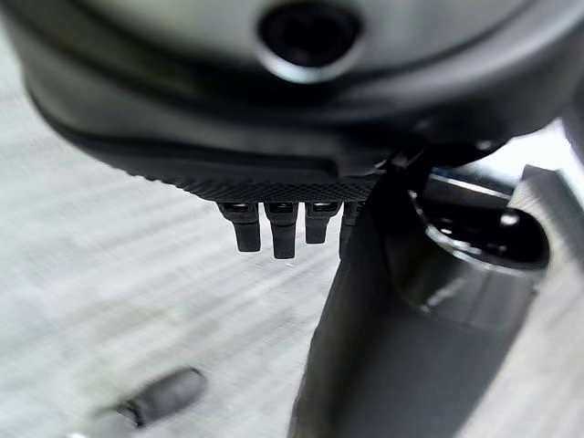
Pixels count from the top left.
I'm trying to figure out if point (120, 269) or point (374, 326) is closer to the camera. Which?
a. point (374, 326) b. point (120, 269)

a. point (374, 326)

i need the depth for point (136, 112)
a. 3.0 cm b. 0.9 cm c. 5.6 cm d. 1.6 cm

c. 5.6 cm

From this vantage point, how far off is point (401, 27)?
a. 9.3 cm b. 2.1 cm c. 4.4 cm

c. 4.4 cm

